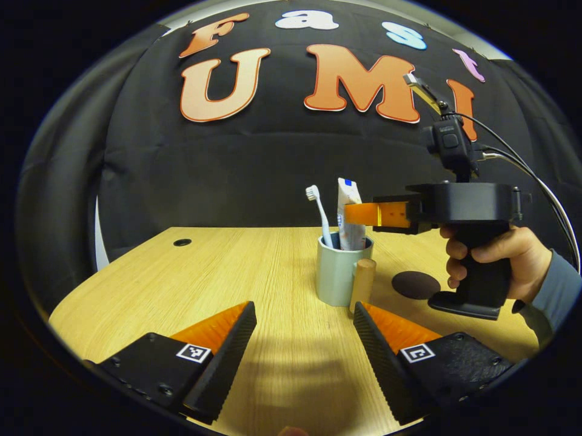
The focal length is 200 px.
What's the z-distance of the point at column 324, row 334 from the camera? In cm, please.
Approximately 21.6cm

the point at column 343, row 328 or the point at column 374, row 288 nearer to camera
The point at column 343, row 328

Am I right that the point at column 331, row 269 is closer to the camera than the point at column 194, row 142, or not?
Yes

Is the point at column 265, row 344 located more distant from the camera compared to the point at column 208, row 232?
No

How far would I have to move to get from the point at column 331, row 269 to the point at column 374, row 288 in a straight line? In cm, please.
Approximately 12.5cm

